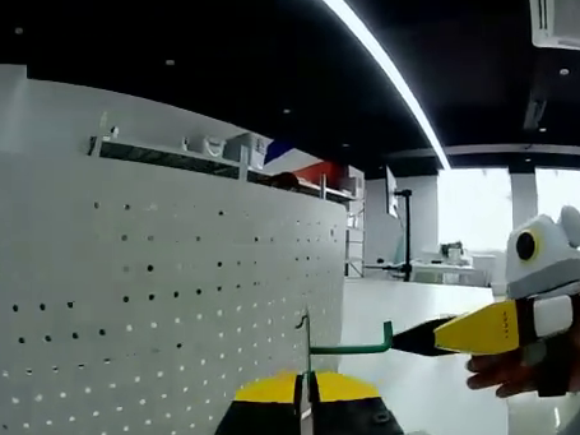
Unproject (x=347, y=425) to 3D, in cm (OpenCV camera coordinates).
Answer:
(1.6, 5.8, 5.8)

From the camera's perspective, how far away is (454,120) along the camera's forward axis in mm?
3324

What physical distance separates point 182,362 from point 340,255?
32.1 centimetres

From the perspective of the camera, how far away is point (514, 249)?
171 mm

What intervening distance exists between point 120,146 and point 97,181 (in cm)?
220.4

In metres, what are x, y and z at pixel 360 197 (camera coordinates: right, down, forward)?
(1.243, -0.377, 4.700)

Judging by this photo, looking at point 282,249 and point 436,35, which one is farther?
point 436,35

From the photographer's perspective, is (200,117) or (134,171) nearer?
(134,171)

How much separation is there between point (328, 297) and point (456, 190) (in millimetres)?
5217

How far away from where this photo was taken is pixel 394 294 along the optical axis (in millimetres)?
1432

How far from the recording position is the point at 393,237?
4942 millimetres

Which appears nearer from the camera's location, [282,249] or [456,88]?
[282,249]

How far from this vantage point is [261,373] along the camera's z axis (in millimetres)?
305

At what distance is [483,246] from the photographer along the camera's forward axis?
4004 mm

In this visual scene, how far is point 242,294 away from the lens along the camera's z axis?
0.291 m

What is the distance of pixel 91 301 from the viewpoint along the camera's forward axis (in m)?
0.165

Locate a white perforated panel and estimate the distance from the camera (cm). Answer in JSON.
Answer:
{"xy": [119, 318], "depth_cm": 18.3}

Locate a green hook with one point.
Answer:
[353, 350]

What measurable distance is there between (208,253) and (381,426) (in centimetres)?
23.2
